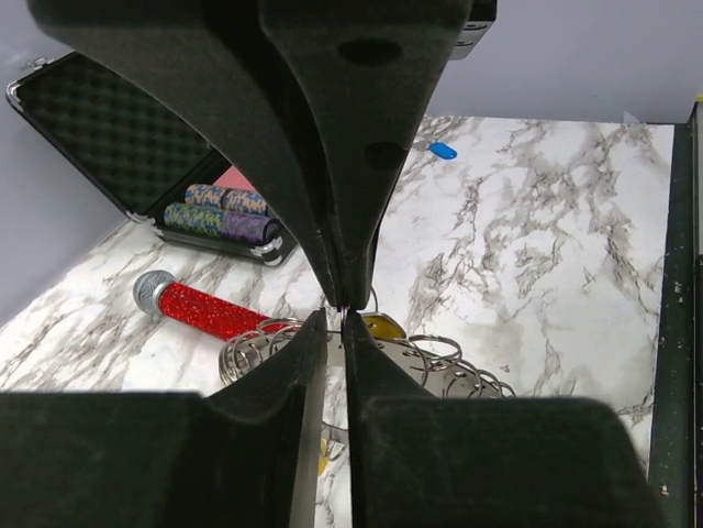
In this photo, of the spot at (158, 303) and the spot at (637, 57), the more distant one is the spot at (637, 57).
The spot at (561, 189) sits 508 mm from the camera.
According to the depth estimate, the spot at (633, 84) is 582 mm from the camera.
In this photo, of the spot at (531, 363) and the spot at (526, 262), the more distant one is the spot at (526, 262).
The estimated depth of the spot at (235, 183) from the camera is 628 mm.
